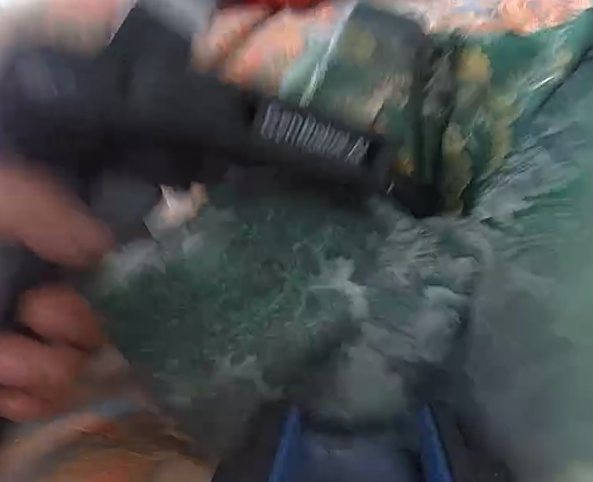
The camera is separated from pixel (x=194, y=376) by 11.7 centimetres.
From the look of it, pixel (x=343, y=397) is 11.2 centimetres from the camera.
Measured from the camera, pixel (x=286, y=0) sits behind pixel (x=492, y=481) by 39.5 centimetres.
From where the picture was taken, pixel (x=41, y=341) is about 12.0 centimetres away.
The distance from the camera to pixel (x=227, y=375) is 11.6 centimetres.
